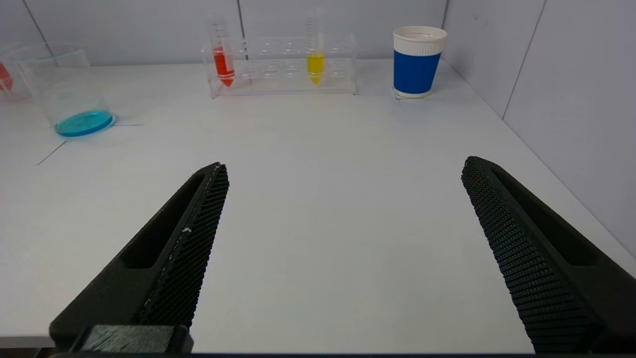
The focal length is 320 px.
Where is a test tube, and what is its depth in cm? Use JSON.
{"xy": [312, 67], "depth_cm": 50.5}
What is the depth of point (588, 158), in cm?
30.4
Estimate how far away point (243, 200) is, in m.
0.323
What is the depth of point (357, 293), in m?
0.239
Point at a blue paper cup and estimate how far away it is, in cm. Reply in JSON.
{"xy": [418, 40], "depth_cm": 44.3}
